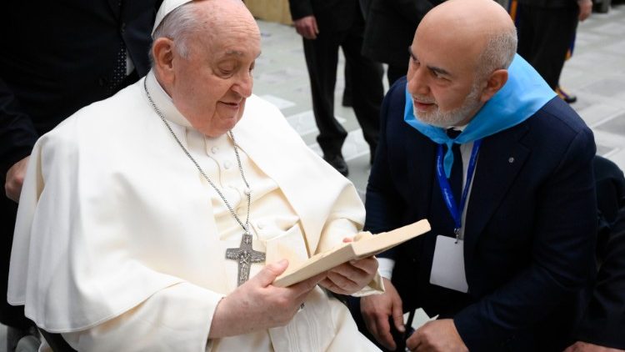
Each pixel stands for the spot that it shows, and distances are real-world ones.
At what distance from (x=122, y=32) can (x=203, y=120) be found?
732 millimetres

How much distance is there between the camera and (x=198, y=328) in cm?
173

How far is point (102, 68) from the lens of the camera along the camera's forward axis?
2.48 m

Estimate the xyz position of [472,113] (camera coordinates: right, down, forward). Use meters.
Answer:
(0.51, -0.20, 2.18)

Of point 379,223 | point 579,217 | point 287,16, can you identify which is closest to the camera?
point 579,217

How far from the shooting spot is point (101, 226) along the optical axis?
179 centimetres

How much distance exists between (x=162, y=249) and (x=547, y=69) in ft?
14.5

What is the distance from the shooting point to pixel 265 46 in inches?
346

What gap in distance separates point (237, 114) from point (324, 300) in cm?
61

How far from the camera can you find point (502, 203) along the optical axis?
7.16 ft

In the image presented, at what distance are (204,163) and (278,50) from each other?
22.0 ft

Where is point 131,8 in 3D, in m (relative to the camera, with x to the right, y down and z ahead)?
(-0.66, -0.61, 2.48)

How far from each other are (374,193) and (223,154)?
726mm

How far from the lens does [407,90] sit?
7.31 ft

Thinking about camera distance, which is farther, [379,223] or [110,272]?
[379,223]

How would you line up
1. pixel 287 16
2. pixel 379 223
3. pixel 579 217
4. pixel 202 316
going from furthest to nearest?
1. pixel 287 16
2. pixel 379 223
3. pixel 579 217
4. pixel 202 316

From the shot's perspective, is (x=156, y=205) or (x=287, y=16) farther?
(x=287, y=16)

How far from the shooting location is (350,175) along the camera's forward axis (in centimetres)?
509

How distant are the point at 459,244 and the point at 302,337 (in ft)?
2.26

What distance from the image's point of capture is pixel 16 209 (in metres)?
2.51

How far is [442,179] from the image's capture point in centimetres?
230

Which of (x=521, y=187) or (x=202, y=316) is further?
(x=521, y=187)

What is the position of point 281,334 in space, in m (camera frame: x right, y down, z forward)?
(-0.09, 0.45, 1.91)
